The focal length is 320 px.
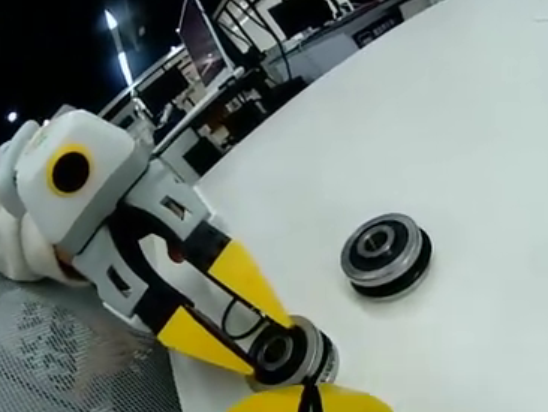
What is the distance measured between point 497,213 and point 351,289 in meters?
0.087

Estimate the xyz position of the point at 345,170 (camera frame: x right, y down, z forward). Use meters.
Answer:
(0.060, -0.031, 0.263)

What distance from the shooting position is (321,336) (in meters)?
0.127

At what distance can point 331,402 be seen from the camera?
8.4 cm

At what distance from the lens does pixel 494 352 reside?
0.276 ft

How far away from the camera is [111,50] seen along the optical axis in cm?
391.7

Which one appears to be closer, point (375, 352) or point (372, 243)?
point (375, 352)

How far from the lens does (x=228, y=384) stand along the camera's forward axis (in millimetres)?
159

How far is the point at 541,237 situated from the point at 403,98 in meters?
0.244

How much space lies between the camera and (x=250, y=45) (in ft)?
15.853

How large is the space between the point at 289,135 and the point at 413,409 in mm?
398

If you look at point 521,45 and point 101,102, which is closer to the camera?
point 521,45

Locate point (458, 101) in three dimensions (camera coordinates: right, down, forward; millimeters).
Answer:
(158, -96, 233)

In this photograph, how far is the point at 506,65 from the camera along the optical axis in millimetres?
228

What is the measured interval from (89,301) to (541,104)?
0.418 meters

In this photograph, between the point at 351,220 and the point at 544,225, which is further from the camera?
the point at 351,220

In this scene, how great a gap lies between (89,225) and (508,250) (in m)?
0.203

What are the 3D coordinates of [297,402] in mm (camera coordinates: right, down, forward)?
(6, 62, 86)

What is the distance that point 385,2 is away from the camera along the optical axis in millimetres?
1818

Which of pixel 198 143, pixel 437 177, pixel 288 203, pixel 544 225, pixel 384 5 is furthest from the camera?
pixel 198 143

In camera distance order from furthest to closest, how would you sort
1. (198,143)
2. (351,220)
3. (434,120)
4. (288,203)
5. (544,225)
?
(198,143) > (288,203) > (434,120) > (351,220) > (544,225)

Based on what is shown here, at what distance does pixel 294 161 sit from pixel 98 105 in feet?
18.625

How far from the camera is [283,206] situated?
0.283 meters
